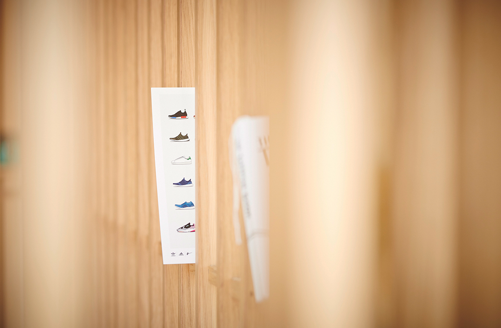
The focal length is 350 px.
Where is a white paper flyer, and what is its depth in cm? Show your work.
Pixel: (175, 170)
Edges: (172, 87), (178, 263)
Size in the image = √((178 − 172)² + (263 − 87)²) = 176 px
Actual size ≈ 29.5 cm
Distance from the camera = focal length × actual size / size in the image = 350 × 29.5 / 176 = 58.7 cm
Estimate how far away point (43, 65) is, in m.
0.548
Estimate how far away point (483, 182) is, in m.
0.190
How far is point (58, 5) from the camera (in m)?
0.575
